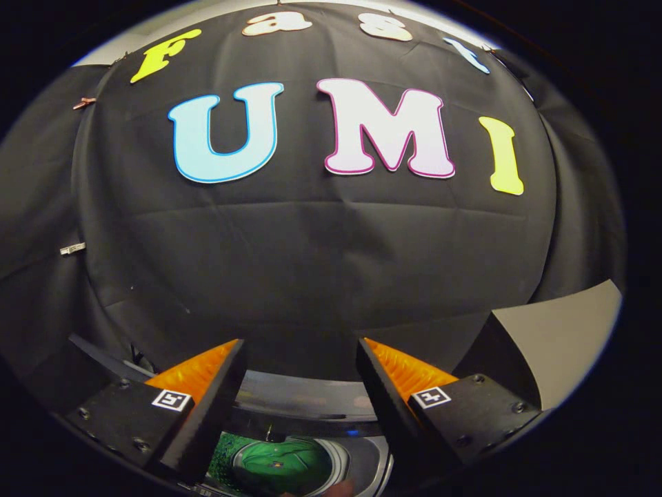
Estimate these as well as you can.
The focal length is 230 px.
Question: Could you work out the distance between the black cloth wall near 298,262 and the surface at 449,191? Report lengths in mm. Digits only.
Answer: 427

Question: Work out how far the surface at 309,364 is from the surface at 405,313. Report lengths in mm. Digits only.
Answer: 329

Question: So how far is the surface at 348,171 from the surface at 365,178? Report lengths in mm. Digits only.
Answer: 42

